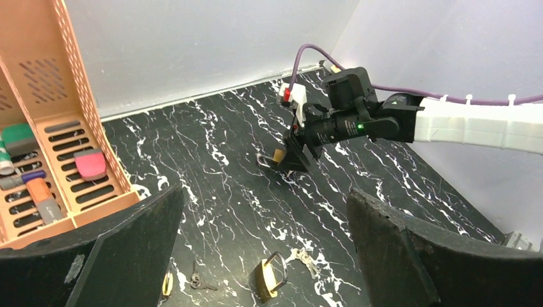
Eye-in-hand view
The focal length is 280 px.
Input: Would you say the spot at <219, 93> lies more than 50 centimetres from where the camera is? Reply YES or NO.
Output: YES
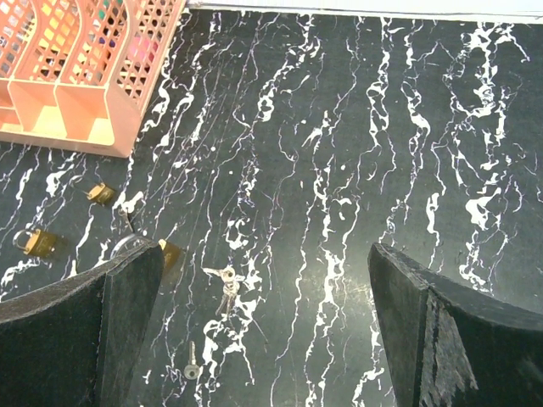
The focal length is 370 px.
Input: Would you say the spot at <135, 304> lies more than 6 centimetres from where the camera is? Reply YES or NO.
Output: YES
